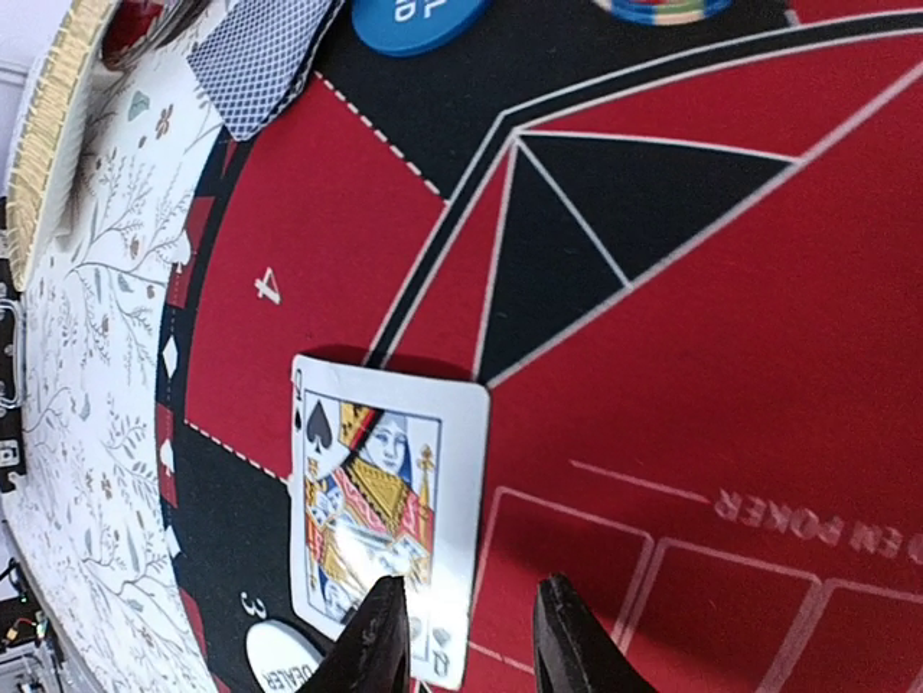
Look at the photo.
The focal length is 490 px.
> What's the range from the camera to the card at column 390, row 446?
About 11.5 cm
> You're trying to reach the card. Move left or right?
Left
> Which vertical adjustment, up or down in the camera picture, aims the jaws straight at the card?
Up
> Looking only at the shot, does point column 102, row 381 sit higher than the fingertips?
Yes
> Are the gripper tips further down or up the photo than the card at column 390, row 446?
Down
